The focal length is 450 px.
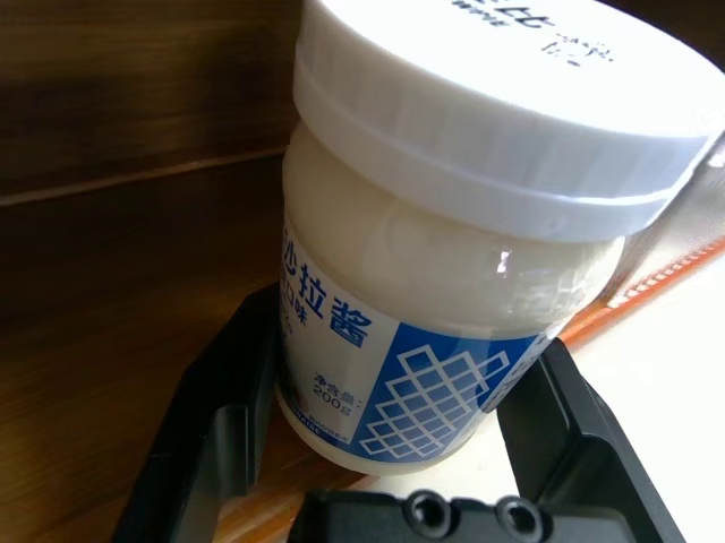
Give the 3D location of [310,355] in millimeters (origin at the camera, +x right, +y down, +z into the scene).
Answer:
(-8, 13, 73)

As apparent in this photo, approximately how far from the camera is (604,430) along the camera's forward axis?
0.069 meters

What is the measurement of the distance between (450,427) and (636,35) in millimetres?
67

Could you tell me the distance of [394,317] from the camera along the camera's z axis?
0.060m

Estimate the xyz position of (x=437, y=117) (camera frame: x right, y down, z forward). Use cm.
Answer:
(0.8, -1.7, 4.9)

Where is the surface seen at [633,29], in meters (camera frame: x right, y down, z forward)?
(0.040, -0.036, 0.065)

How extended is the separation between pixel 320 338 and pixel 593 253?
0.131ft

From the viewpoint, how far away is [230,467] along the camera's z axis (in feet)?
0.237

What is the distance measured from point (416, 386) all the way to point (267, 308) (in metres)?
0.033

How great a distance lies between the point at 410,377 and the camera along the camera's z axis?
6.7cm

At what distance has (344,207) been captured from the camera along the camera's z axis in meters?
0.057

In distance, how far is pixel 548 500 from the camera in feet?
0.248

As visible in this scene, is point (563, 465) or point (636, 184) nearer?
point (636, 184)

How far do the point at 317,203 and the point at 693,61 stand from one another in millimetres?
55

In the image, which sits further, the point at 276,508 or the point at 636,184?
the point at 276,508

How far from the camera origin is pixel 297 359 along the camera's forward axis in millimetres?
77

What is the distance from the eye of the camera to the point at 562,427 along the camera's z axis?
0.072 meters

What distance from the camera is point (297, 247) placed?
0.064 m

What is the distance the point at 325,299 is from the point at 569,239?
0.032 meters
